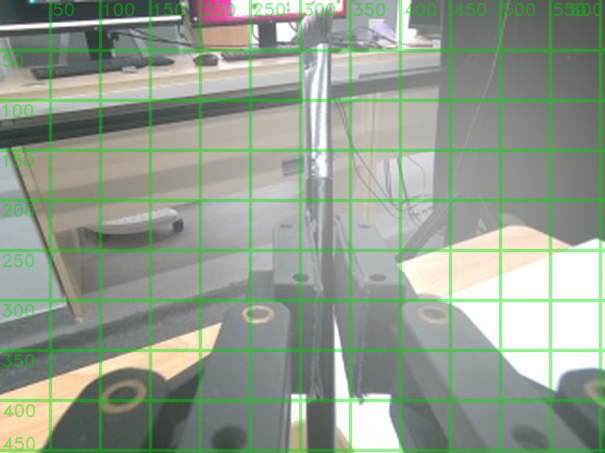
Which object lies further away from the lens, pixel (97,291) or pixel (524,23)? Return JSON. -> {"result": "pixel (97,291)"}
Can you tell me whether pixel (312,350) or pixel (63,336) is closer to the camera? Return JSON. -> {"result": "pixel (312,350)"}
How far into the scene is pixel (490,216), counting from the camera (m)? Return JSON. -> {"result_m": 1.45}
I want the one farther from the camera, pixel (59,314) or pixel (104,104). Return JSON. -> {"result": "pixel (59,314)"}
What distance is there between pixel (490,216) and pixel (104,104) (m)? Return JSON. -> {"result_m": 1.28}
